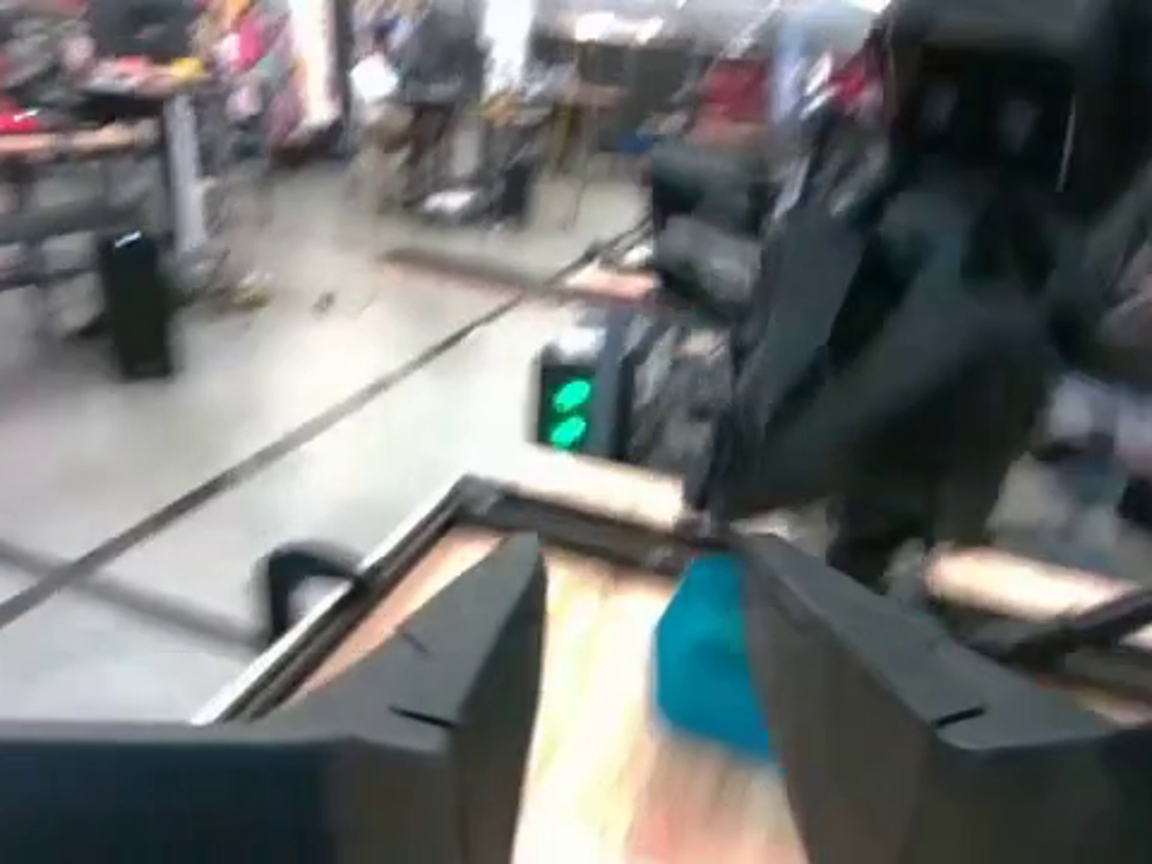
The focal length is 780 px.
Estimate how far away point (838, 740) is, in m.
0.076
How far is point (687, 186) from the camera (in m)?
0.239
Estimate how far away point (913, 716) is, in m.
0.062
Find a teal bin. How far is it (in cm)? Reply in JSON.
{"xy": [706, 699], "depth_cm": 51.0}
